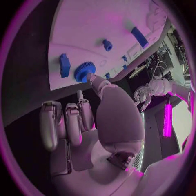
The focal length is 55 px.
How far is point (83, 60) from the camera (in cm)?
11.0
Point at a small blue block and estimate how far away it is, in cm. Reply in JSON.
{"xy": [65, 65], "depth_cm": 6.6}
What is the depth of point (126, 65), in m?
0.264
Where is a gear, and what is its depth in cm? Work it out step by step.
Position in the image: (84, 72)
Edge pixels: (76, 80), (92, 63)
Span in the image = √((92 - 76)² + (80 - 63)²) = 23 px
Actual span ≈ 5.4 cm
Distance = focal length · actual span / span in the image = 55 · 5.4 / 23 = 12.9 cm
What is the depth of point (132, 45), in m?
0.133
